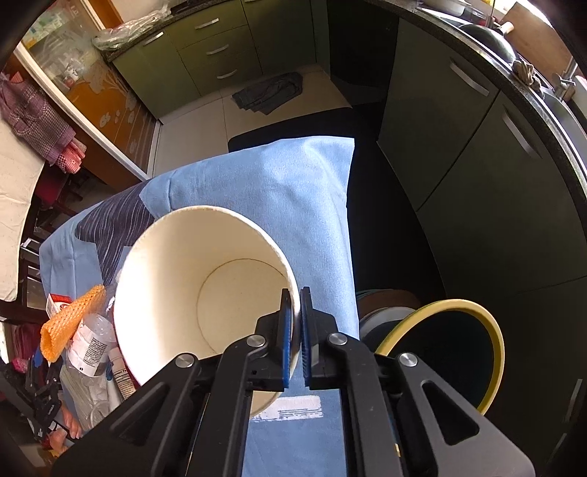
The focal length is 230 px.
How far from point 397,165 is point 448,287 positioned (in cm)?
56.0

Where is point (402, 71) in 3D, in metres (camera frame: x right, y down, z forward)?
(0.369, -0.565, 0.522)

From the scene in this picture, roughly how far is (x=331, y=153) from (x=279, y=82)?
1.491m

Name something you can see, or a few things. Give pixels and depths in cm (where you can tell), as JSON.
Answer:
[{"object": "yellow-rimmed bin", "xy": [451, 352]}, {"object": "red paper cup", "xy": [191, 286], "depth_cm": 17.6}]

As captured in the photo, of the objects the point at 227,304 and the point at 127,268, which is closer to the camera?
the point at 127,268

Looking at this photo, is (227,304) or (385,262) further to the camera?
(385,262)

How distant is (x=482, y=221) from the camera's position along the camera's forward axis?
1.479 feet

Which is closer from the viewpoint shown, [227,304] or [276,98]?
[227,304]

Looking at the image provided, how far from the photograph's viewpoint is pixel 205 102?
53.98 inches

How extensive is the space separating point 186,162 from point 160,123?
605mm

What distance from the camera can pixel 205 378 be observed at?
65mm

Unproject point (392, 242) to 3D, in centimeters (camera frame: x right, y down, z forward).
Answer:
(40.9, 0.3, 85.5)

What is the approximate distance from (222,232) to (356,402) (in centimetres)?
12.7

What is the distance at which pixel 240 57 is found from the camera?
3.584 ft

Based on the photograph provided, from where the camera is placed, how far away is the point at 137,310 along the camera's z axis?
133mm

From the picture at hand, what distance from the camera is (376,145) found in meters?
1.008

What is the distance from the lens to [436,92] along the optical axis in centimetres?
43.0

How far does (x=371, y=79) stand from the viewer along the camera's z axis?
2.448ft
